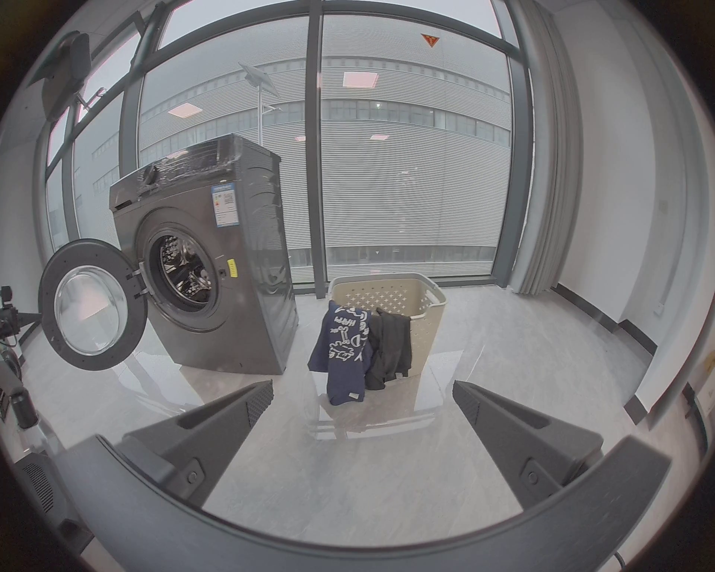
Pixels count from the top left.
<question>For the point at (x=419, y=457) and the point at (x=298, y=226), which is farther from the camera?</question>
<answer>The point at (x=298, y=226).</answer>
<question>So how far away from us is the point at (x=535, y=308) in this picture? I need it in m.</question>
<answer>1.111 metres.</answer>
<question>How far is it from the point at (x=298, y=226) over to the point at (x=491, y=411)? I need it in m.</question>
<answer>1.274 metres.</answer>
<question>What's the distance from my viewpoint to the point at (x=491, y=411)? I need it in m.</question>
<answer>0.063 metres.</answer>
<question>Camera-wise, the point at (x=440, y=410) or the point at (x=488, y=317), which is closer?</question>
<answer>The point at (x=440, y=410).</answer>
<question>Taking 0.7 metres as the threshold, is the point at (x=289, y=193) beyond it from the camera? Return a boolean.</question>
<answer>True</answer>
